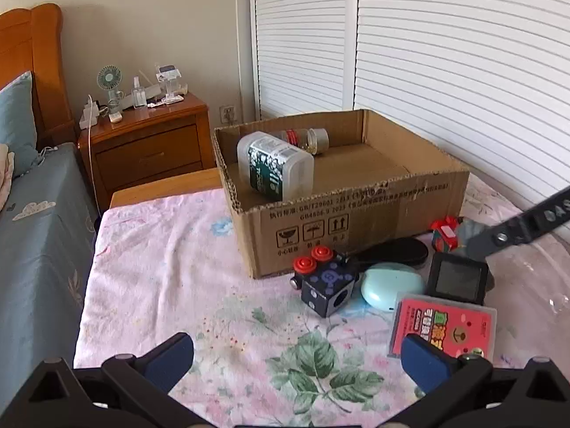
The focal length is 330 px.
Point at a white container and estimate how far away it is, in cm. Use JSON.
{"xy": [273, 166], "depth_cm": 33.4}
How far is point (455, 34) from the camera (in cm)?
47.0
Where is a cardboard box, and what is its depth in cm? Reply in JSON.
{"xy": [395, 182], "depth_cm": 28.7}
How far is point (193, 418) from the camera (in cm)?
6.5
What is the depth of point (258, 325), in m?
0.265
